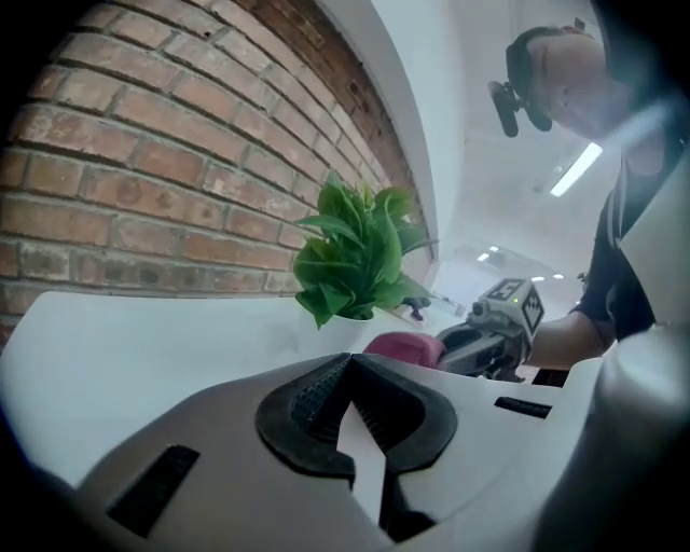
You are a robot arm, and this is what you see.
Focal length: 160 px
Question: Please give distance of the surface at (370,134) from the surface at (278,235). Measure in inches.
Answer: 18.2 in.

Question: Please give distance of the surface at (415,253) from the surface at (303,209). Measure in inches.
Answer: 58.0 in.

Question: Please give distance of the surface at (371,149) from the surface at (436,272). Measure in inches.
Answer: 124.5 in.

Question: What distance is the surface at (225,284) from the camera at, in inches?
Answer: 11.3 in.

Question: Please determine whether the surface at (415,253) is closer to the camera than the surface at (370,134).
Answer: No.

